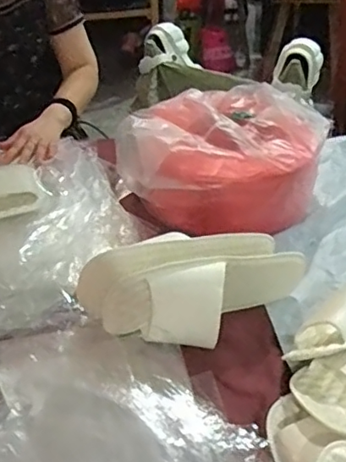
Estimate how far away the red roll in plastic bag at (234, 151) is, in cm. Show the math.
Edges: (115, 145), (324, 145)
Physical size ~ 33.6 cm
Size in the image = 324 - 115 = 209 px
Focal length ~ 560 px
Distance = focal length * physical size / size in the image = 560 * 33.6 / 209 = 90.0 cm
